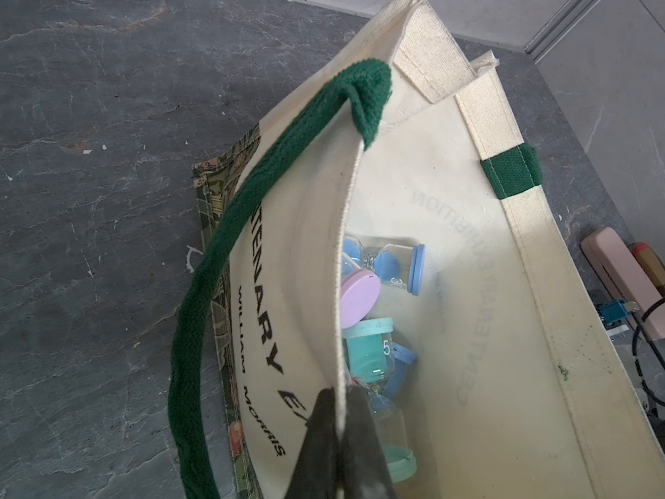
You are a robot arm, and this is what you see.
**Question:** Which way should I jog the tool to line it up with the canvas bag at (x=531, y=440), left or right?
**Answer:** right

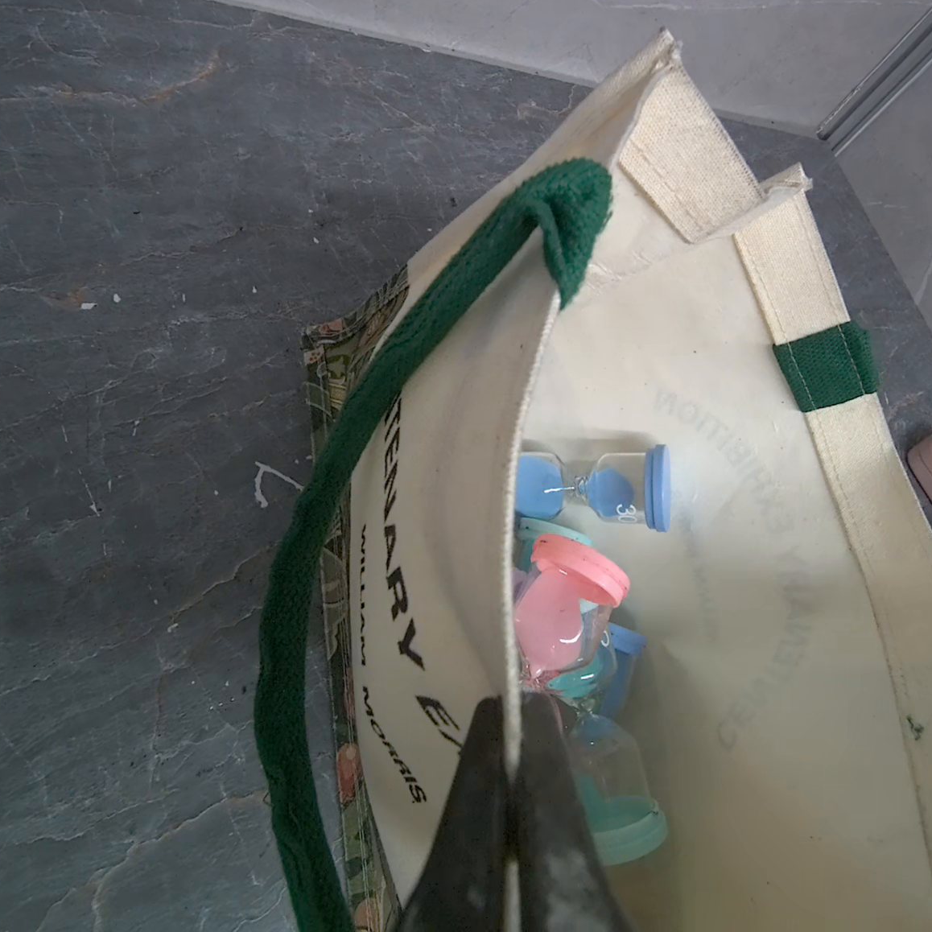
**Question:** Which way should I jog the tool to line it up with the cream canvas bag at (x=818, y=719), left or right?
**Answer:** right

